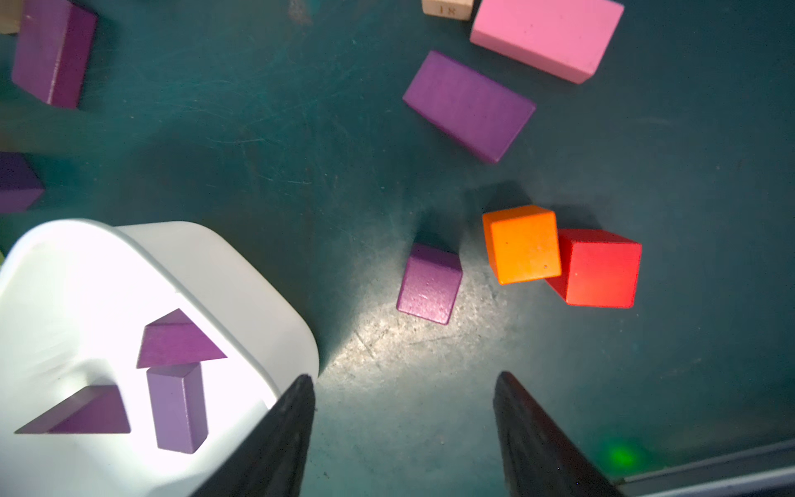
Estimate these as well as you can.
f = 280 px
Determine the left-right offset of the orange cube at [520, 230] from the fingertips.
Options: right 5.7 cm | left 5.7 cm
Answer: right 5.7 cm
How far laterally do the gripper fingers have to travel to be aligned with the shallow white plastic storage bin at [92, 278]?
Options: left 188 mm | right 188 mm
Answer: left 188 mm
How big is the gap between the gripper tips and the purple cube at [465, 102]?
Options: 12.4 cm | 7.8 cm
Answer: 12.4 cm
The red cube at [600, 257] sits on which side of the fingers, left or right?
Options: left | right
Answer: right
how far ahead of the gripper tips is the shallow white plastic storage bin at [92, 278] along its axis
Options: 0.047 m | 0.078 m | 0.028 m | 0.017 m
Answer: 0.078 m
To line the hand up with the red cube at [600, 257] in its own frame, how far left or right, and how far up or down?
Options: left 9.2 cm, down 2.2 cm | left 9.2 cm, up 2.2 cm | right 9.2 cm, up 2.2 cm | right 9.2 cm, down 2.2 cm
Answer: right 9.2 cm, up 2.2 cm
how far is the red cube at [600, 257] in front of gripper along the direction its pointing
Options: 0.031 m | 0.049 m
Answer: 0.049 m
